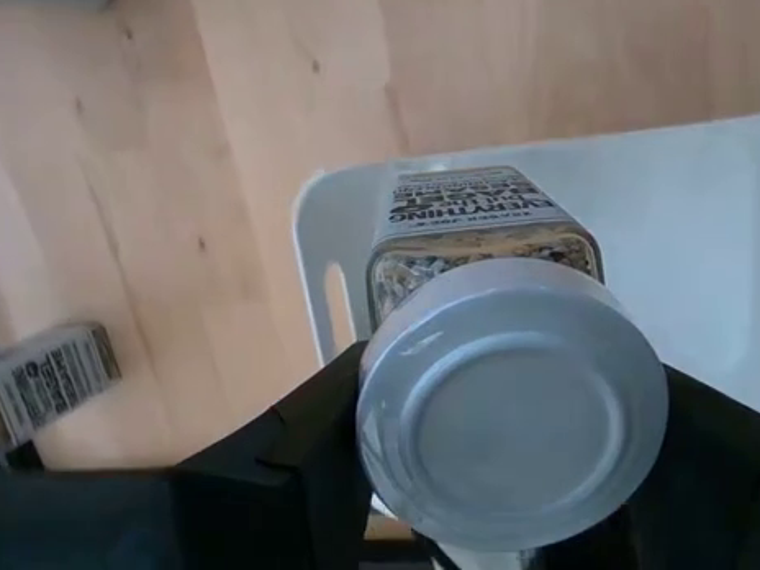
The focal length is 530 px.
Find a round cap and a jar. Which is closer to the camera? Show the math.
Round cap: at (511, 407), depth ≈ 7.3 cm
Jar: at (472, 215), depth ≈ 10.6 cm
Compare the depths: 7.3 < 10.6
Answer: round cap
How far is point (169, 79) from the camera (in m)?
0.269
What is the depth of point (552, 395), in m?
0.073
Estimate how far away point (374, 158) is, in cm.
26.4
